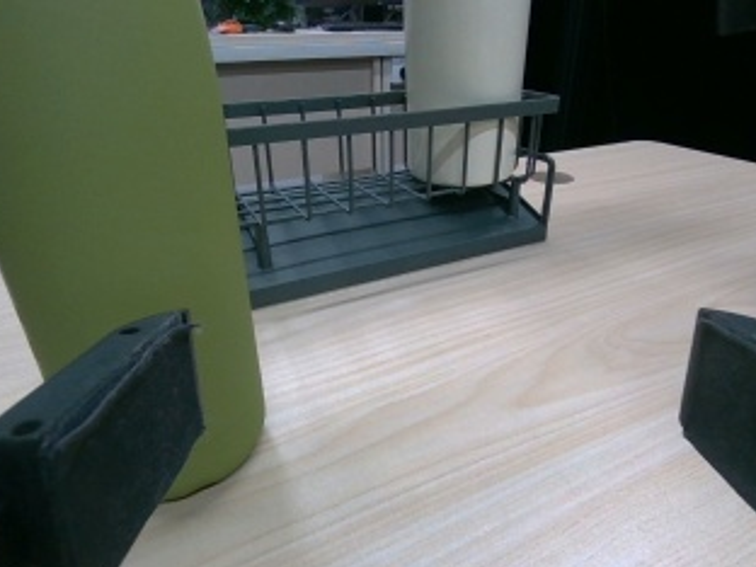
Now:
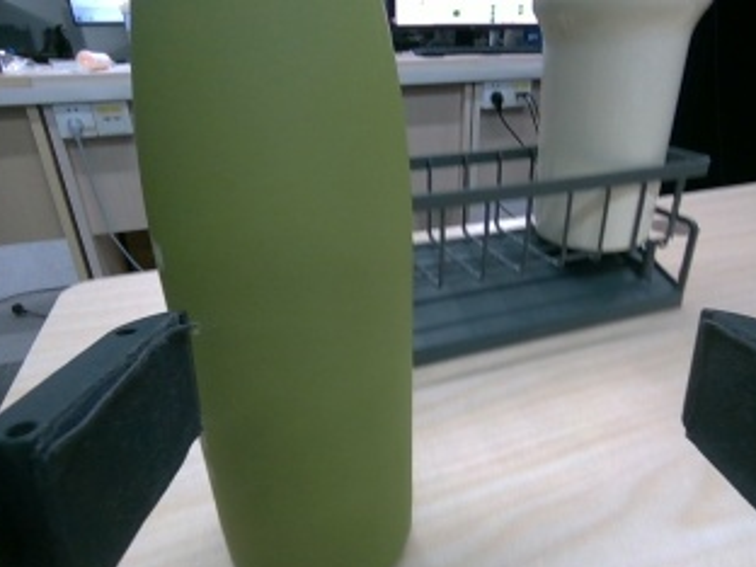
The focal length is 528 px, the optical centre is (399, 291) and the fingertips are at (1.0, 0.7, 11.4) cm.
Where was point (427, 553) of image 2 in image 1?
[281, 449]
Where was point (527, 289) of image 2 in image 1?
[400, 225]
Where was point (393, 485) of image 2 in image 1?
[246, 393]
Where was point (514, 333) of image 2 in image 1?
[387, 264]
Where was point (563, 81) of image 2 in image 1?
[421, 17]
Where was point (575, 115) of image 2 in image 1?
[433, 52]
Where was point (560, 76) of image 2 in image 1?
[419, 12]
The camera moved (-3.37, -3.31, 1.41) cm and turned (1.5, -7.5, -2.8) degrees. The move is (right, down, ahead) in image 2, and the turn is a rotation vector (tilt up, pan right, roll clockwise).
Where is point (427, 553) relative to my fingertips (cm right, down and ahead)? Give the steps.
In image 1: (281, 449)
Lens distortion: small
With the camera's turn undone = (281, 449) rotated by (-1.5, 7.5, 2.8) degrees = (343, 456)
Parallax in y = 456 - 553 = -97 px
Pixels from centre = 456 - 291 = 165 px
Depth = (focal length × move down - pixels from centre × move ahead) / parallax = (528 × (-3.31) - 165 × 1.41) / (-97) = (-1747.68 - 232.65) / (-97) = -1980.33 / (-97) = 20.4 cm
Right of the camera = (x - centre x) × depth / focal length = (427 - 399) × 20.4 / 528 = 1.1 cm
Down from the camera = (y - centre y) × depth / focal length = (553 - 291) × 20.4 / 528 = 10.1 cm
Offset = (right, down, depth) - fingertips = (1.1, 10.1, 20.4) - (1.0, 0.7, 11.4) = (0.1, 9.4, 9.0) cm
Between the fingers? no
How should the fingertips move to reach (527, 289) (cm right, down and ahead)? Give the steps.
In image 1: (400, 225)
Lens distortion: small
With the camera's turn undone = (400, 225) rotated by (-1.5, 7.5, 2.8) degrees = (472, 240)
Parallax in x = 472 - 527 = -55 px
Pixels from centre = 472 - 399 = 73 px
Depth = (focal length × move right - pixels from centre × move ahead) / parallax = (528 × (-3.37) - 73 × 1.41) / (-55) = (-1779.36 - 102.93) / (-55) = -1882.29 / (-55) = 34.2 cm
Right of the camera = (x - centre x) × depth / focal length = (527 - 399) × 34.2 / 528 = 8.3 cm
Down from the camera = (y - centre y) × depth / focal length = (289 - 291) × 34.2 / 528 = -0.1 cm
Offset = (right, down, depth) - fingertips = (8.3, -0.1, 34.2) - (1.0, 0.7, 11.4) = (7.3, -0.8, 22.8) cm
Between the fingers? no
